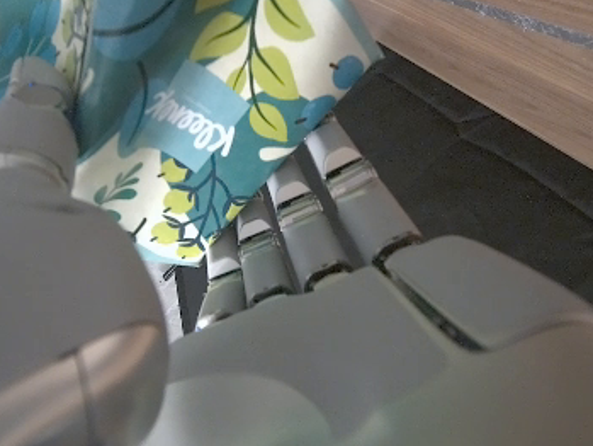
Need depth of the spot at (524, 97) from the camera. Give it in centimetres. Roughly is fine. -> 54 centimetres
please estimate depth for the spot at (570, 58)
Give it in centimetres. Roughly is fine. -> 39 centimetres
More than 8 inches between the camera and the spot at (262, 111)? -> no
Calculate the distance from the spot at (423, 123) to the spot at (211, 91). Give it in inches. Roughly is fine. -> 29 inches
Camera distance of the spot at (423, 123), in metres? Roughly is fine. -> 0.76 metres
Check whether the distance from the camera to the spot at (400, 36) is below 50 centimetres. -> no
